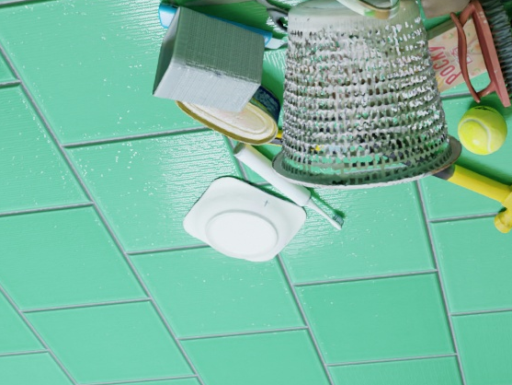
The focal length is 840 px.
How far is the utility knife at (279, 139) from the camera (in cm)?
118.9
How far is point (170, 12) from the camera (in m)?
1.06
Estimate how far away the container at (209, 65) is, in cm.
103.9
